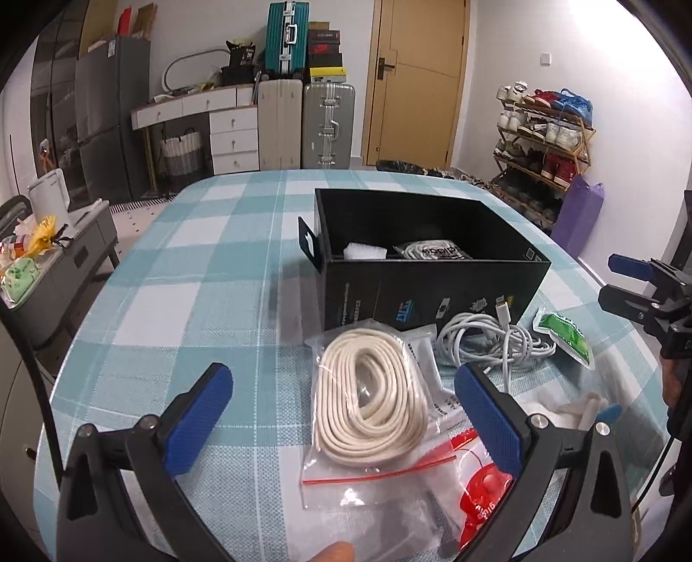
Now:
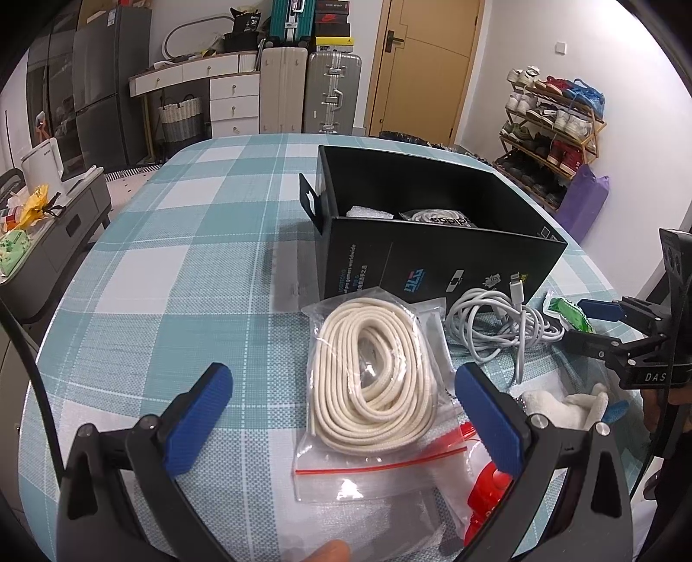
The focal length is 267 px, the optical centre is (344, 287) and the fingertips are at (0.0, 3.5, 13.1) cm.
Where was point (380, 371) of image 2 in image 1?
[375, 392]
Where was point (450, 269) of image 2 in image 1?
[438, 298]
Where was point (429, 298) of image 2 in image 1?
[419, 325]
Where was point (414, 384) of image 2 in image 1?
[405, 402]
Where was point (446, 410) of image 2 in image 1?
[436, 425]
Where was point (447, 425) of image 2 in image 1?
[437, 438]
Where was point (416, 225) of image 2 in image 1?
[403, 263]
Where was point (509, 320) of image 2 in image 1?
[500, 339]
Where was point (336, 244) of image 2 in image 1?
[331, 284]
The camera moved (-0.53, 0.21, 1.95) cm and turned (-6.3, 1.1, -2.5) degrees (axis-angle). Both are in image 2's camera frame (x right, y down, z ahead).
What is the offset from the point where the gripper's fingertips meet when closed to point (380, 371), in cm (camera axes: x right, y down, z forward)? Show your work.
In image 1: (375, 392)
Lens distortion: small
With the camera's turn undone = (375, 392) rotated by (6.3, -1.1, 2.5) degrees = (365, 360)
Parallax in x = 365 - 380 = -15 px
Pixels from centre = 365 - 344 = 21 px
Depth = (focal length * move right - pixels from centre * move ahead) / parallax = (267 * (-0.53) - 21 * 1.95) / (-15) = (-141.51 - 40.95) / (-15) = -182.46 / (-15) = 12.2 cm
Right of the camera: about 1.7 cm
Down from the camera: about 4.0 cm
Offset = (right, down, depth) - fingertips = (1.7, 4.0, 12.2) - (0.0, 3.5, 13.1) = (1.7, 0.5, -0.9) cm
Is that point where the fingertips would close? yes
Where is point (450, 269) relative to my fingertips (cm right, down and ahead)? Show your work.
In image 1: (438, 298)
Lens distortion: too large to triangulate
Estimated depth: about 15.1 cm
Right of the camera: about 6.4 cm
Down from the camera: about -1.1 cm
Offset = (right, down, depth) - fingertips = (6.4, -1.1, 15.1) - (0.0, 3.5, 13.1) = (6.4, -4.6, 2.0) cm
Is that point where the fingertips would close? no
